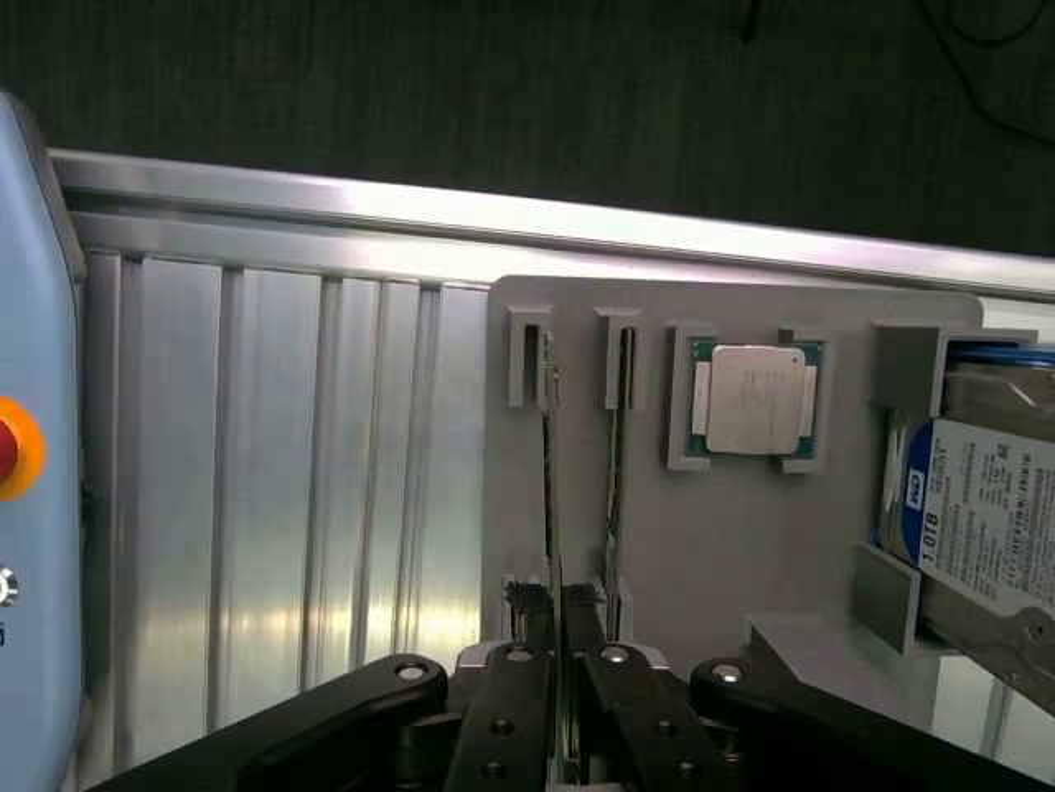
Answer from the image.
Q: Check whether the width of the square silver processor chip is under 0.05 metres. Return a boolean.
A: true
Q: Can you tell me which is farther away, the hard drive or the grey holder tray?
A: the grey holder tray
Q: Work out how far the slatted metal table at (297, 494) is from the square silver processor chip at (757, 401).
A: 0.191 metres
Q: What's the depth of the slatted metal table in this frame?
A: 0.271 metres
